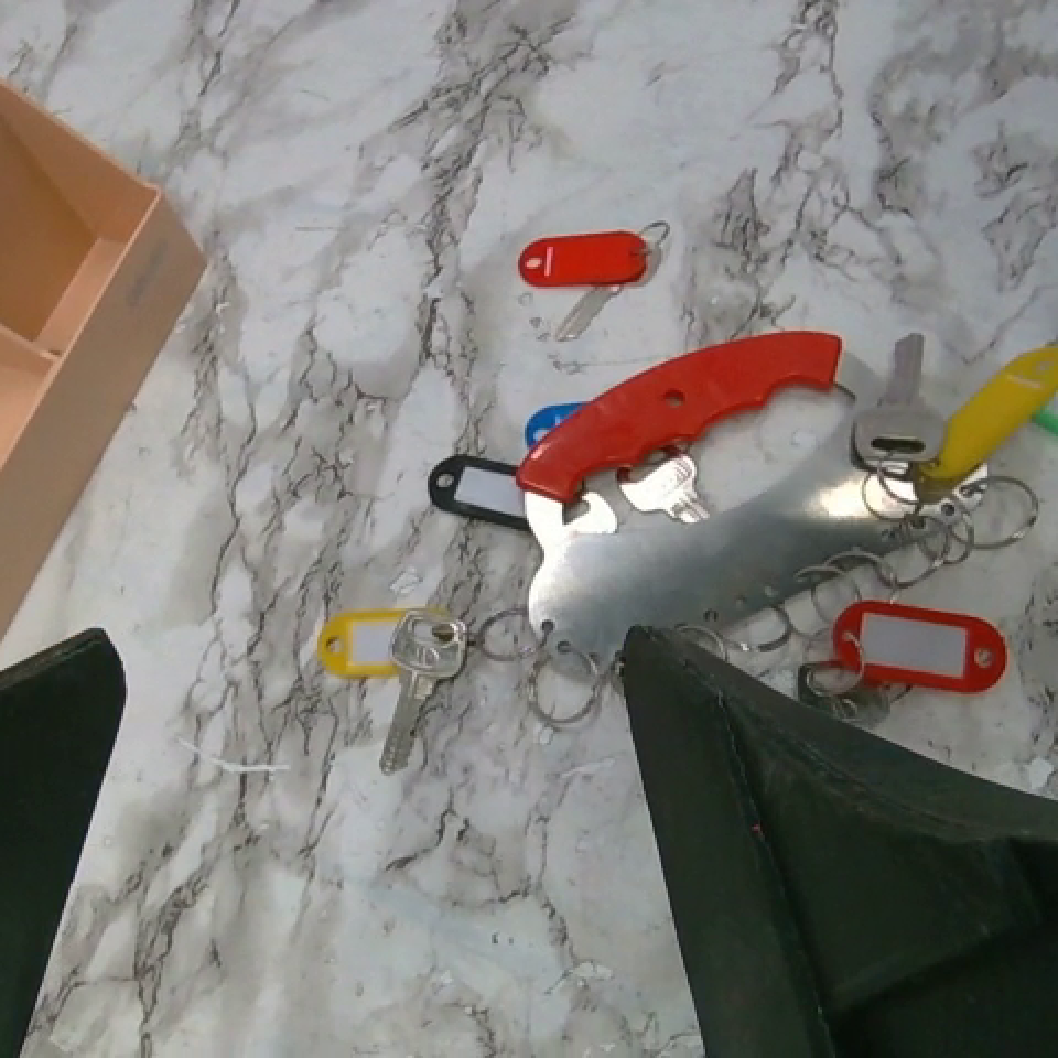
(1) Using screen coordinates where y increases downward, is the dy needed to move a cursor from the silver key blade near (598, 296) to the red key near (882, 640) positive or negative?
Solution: positive
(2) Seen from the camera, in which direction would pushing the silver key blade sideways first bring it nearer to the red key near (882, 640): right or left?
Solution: right
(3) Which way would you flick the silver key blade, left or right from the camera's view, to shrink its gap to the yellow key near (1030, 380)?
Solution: right
